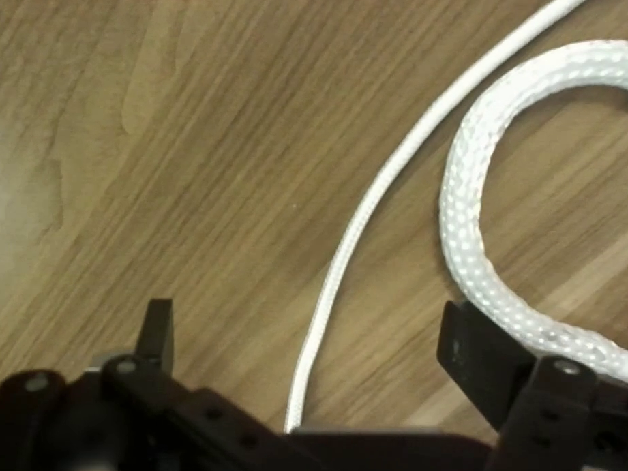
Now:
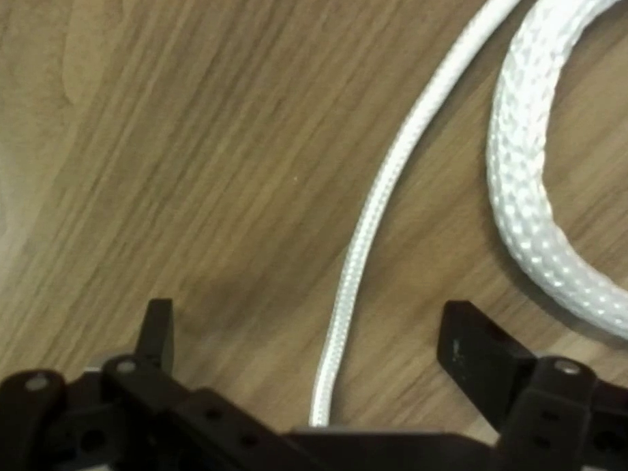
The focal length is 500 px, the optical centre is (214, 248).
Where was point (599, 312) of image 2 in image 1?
[516, 327]
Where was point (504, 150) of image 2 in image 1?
[451, 199]
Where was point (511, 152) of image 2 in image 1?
[456, 201]
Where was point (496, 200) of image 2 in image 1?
[443, 235]
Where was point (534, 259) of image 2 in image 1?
[468, 282]
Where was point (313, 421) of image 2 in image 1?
[292, 398]
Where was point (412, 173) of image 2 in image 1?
[383, 209]
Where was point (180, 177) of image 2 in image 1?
[205, 197]
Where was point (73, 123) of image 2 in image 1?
[126, 148]
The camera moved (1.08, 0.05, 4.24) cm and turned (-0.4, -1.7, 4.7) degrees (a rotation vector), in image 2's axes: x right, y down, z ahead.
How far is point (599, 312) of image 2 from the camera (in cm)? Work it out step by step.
Same point in image 1: (516, 327)
Lens distortion: small
Without the rotation = (516, 327) rotated by (0.4, 1.7, -4.7) degrees = (542, 299)
Parallax in x = 542 − 599 = -57 px
Pixels from centre = 542 − 214 = 328 px
Depth = (focal length × move right − pixels from centre × move ahead) / parallax = (500 × 1.08 − 328 × 4.24) / (-57) = (540 − 1390.72) / (-57) = -850.72 / (-57) = 14.9 cm
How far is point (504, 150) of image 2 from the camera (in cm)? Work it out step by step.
Same point in image 1: (451, 199)
Lens distortion: small
Without the rotation = (451, 199) rotated by (0.4, 1.7, -4.7) degrees = (465, 175)
Parallax in x = 465 − 504 = -39 px
Pixels from centre = 465 − 214 = 251 px
Depth = (focal length × move right − pixels from centre × move ahead) / parallax = (500 × 1.08 − 251 × 4.24) / (-39) = (540 − 1064.24) / (-39) = -524.24 / (-39) = 13.4 cm
